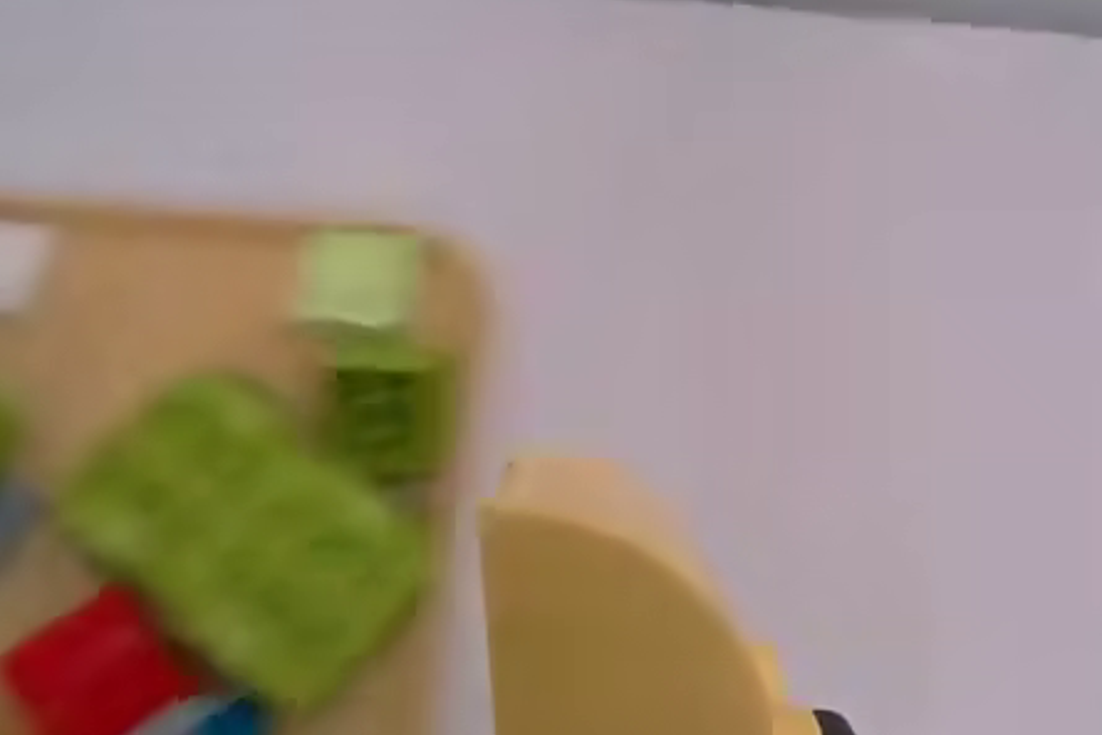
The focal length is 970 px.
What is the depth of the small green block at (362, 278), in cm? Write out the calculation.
Physical size ≈ 3.6 cm
Endpoints: (302, 271), (420, 286)
Size in the image = √((420 − 302)² + (286 − 271)²) = 119 px
Depth = focal length × physical size / size in the image = 970 × 3.6 / 119 = 29.3 cm
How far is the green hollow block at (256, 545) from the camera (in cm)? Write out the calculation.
Physical size ≈ 9.1 cm
Endpoints: (125, 427), (373, 651)
Size in the image = √((373 − 125)² + (651 − 427)²) = 334 px
Depth = focal length × physical size / size in the image = 970 × 9.1 / 334 = 26.4 cm
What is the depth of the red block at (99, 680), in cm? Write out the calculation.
Physical size ≈ 3.3 cm
Endpoints: (60, 620), (133, 732)
Size in the image = √((133 − 60)² + (732 − 620)²) = 134 px
Depth = focal length × physical size / size in the image = 970 × 3.3 / 134 = 23.9 cm
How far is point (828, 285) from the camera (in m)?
0.322
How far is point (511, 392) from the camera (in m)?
0.301
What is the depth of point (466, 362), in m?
0.299
